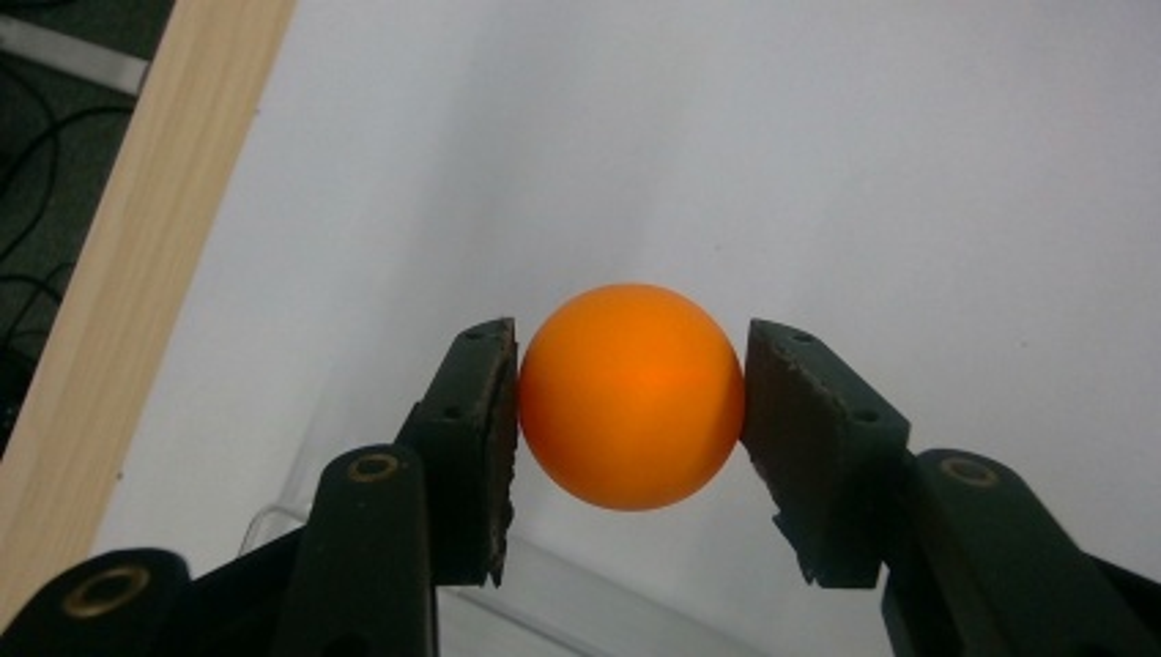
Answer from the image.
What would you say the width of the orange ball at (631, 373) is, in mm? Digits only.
34
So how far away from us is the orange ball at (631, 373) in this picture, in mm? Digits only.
80
